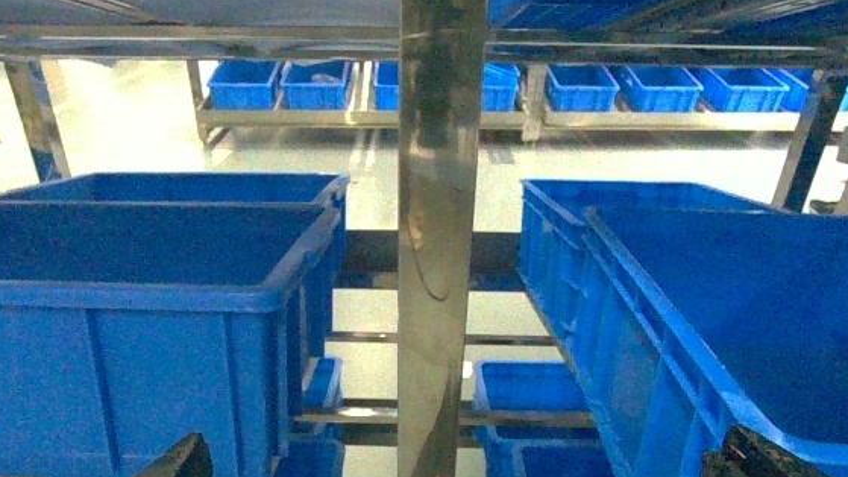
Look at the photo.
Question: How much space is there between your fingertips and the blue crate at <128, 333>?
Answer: The fingertips are 40.4 centimeters from the blue crate at <128, 333>.

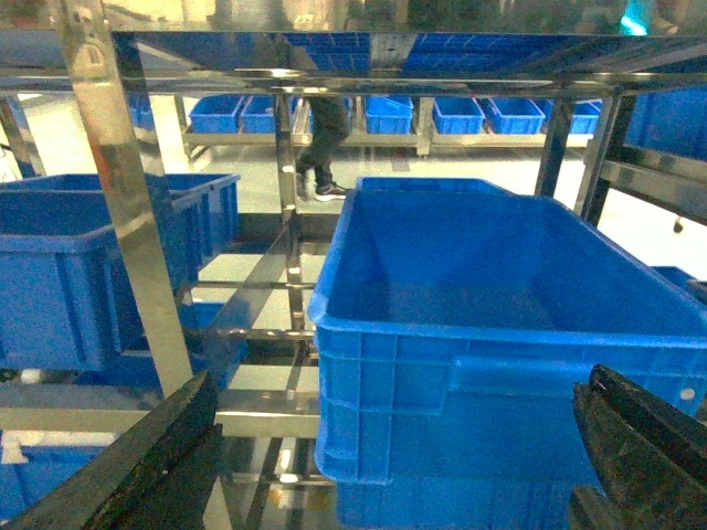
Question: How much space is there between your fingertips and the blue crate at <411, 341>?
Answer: The fingertips are 22.7 centimeters from the blue crate at <411, 341>.

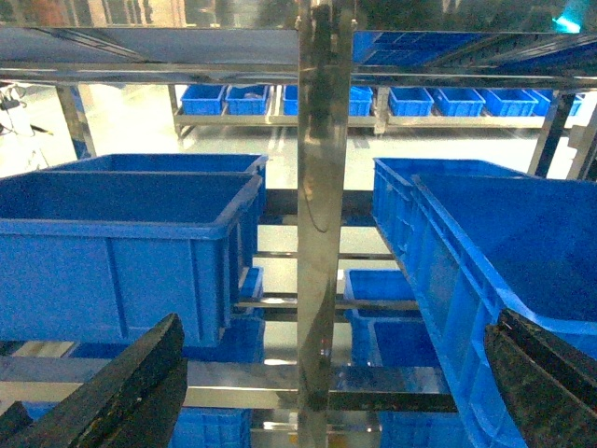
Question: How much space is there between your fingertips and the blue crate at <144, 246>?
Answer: The fingertips are 39.2 centimeters from the blue crate at <144, 246>.

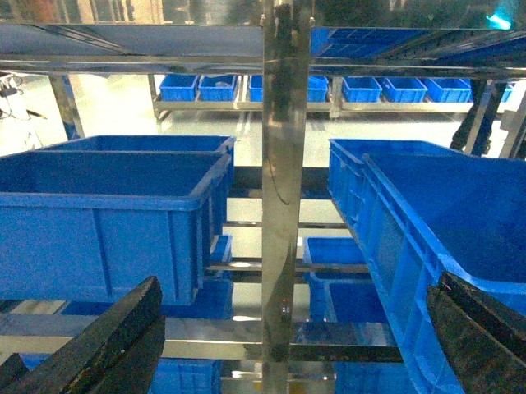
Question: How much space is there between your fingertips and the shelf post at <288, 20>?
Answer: The fingertips are 21.9 centimeters from the shelf post at <288, 20>.

